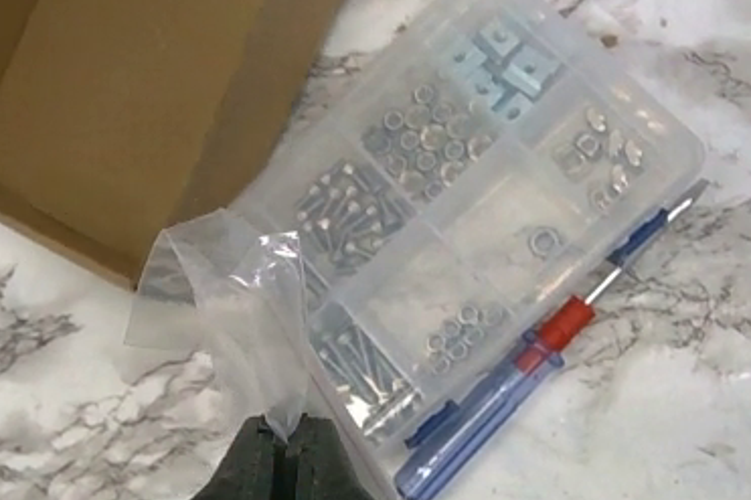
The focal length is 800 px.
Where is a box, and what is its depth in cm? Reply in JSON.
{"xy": [488, 160], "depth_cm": 37.6}
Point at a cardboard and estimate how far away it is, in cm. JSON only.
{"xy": [73, 29], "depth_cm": 45.1}
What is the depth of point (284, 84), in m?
0.388
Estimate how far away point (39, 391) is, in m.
0.445
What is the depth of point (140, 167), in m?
0.432
